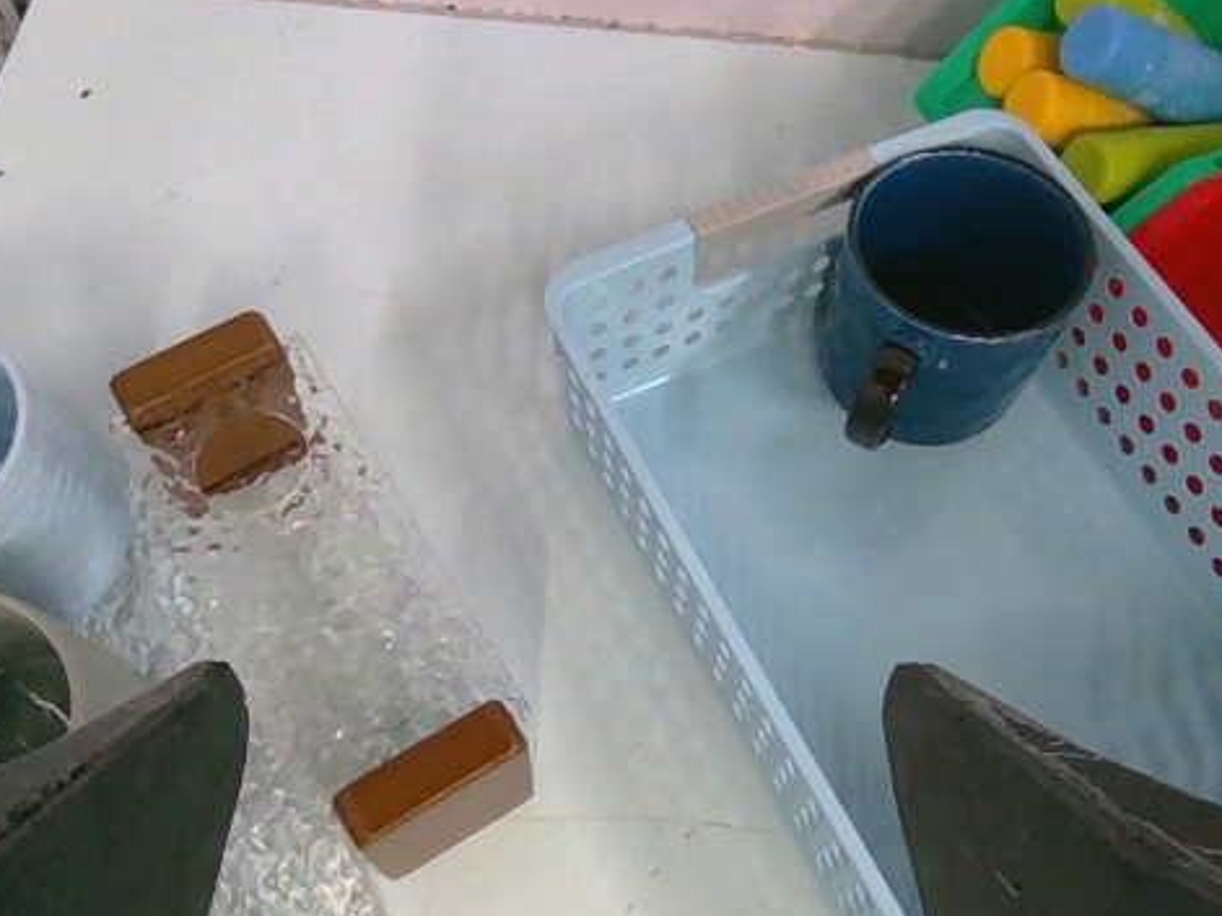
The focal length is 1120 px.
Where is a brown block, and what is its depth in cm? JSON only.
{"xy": [455, 782], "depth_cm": 33.5}
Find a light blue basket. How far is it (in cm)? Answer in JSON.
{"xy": [1119, 556], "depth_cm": 44.6}
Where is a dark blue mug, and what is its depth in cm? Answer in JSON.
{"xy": [958, 284], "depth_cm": 47.0}
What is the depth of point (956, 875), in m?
0.123
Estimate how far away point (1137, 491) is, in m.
0.447
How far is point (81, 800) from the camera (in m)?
0.101
